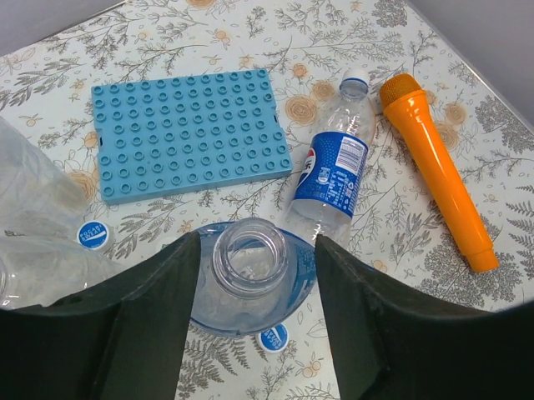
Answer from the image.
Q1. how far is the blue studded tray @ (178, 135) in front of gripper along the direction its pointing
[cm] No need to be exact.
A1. 19 cm

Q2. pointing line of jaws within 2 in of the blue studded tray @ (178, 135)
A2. No

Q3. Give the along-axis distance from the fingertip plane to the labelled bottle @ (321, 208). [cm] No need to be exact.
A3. 10 cm

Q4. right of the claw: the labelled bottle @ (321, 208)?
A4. Yes

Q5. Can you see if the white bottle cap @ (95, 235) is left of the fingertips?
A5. Yes

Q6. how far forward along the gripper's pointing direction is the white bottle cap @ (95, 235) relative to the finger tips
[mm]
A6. 87 mm

